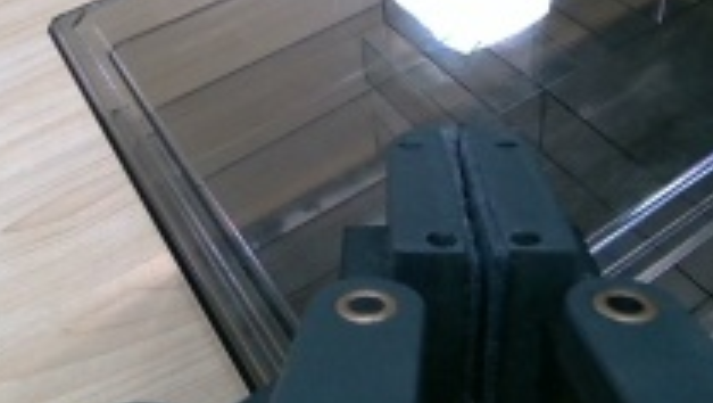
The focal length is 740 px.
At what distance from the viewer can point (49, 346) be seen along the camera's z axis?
0.24 metres

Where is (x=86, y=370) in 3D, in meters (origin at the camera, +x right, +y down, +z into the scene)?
(-0.081, 0.051, 0.230)

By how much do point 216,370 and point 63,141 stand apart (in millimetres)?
129

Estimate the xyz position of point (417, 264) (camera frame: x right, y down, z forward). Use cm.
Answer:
(0.7, 0.7, 8.1)

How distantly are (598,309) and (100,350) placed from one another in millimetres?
195

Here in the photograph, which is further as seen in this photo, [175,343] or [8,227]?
[8,227]

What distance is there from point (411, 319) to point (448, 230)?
16mm

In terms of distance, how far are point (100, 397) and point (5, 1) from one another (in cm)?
23.9

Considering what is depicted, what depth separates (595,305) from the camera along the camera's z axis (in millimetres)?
72

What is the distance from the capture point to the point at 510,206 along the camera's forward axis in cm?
8.8

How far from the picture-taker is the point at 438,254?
0.08 metres

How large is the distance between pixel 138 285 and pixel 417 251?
18.6 centimetres

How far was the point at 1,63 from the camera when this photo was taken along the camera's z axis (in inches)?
13.27

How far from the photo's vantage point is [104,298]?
0.25m

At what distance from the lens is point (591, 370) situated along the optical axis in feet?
0.21

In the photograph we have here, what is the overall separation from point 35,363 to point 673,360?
21.5cm

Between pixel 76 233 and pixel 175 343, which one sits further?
pixel 76 233

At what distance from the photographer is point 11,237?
0.881ft

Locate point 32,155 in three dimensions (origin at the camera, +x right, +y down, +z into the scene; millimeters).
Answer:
(-128, -18, 294)

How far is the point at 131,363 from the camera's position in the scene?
23.0cm
